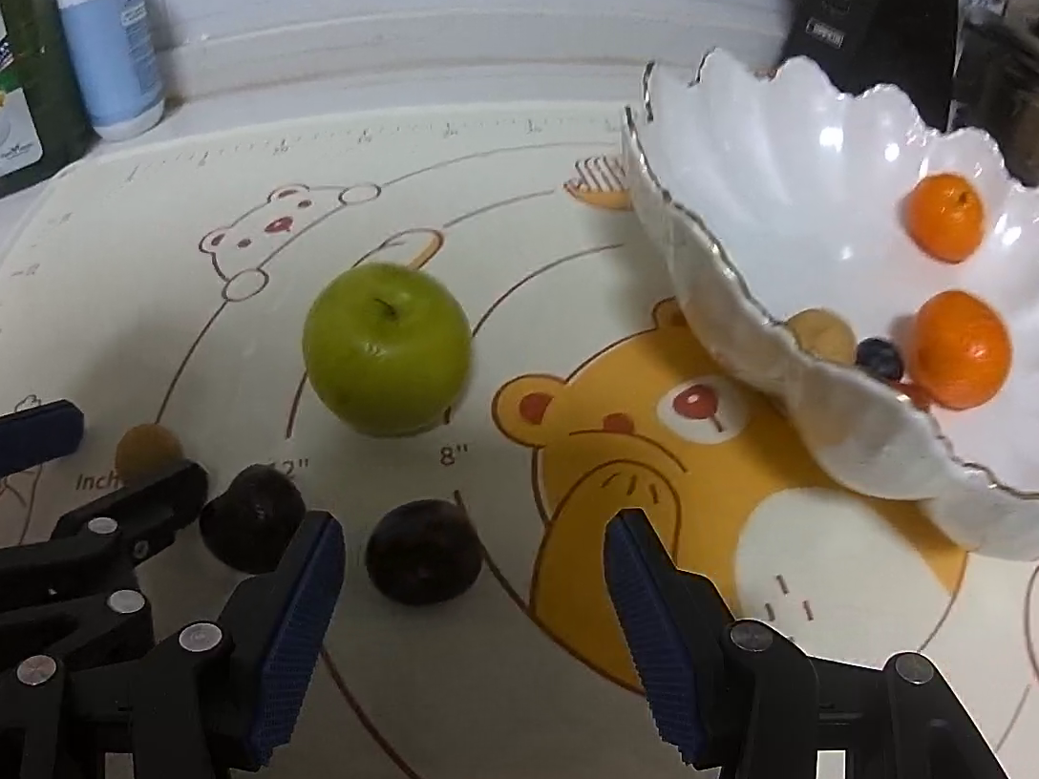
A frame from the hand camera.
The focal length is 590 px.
Before I do anything, I need to know how wide the green apple at [385, 333] is. Give it in mm. -> about 46 mm
which of the dark berry at [422, 548] and the green apple at [385, 333] does the camera see from farther away -> the green apple
what is distance between the dark berry at [422, 548] and the white scalloped bowl at [767, 191]
Give it in mm. -> about 243 mm
distance camera the white scalloped bowl at [767, 191]
Give it in mm. -> about 259 mm
